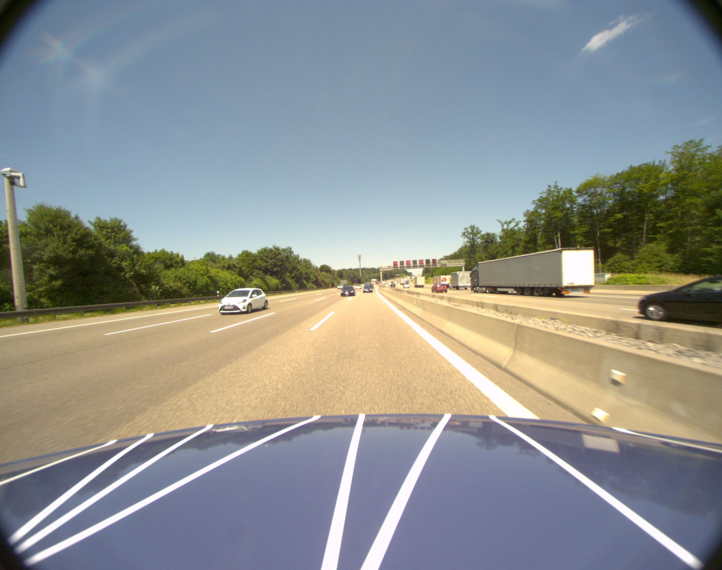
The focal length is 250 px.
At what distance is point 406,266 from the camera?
75.9 metres

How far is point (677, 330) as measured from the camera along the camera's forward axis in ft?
25.4

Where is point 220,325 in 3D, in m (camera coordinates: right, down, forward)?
(-6.37, 1.69, 11.39)

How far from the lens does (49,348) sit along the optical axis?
768cm

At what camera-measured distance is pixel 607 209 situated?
6969cm

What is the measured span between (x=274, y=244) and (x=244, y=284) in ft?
77.4

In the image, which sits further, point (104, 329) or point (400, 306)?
point (400, 306)

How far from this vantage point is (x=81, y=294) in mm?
21184

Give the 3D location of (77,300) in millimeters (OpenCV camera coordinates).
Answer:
(-22586, 1000, 20122)

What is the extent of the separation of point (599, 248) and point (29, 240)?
1620 inches

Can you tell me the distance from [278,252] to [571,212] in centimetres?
8108

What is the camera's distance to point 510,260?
88.9 feet

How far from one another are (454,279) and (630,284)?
26.6 meters

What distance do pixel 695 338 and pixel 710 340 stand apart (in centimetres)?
25

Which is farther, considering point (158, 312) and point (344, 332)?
point (158, 312)

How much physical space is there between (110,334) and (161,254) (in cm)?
2759

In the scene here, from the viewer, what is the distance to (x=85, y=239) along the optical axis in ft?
67.4

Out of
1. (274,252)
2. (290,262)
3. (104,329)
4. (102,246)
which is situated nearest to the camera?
(104,329)

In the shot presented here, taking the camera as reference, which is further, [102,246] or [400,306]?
[102,246]

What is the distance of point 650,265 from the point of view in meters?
41.8

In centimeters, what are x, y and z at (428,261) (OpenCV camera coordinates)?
(1965, -789, 7528)

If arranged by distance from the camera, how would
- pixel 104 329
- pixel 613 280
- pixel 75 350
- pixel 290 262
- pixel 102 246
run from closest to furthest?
pixel 75 350
pixel 104 329
pixel 613 280
pixel 102 246
pixel 290 262

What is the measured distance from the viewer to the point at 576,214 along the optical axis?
7010cm
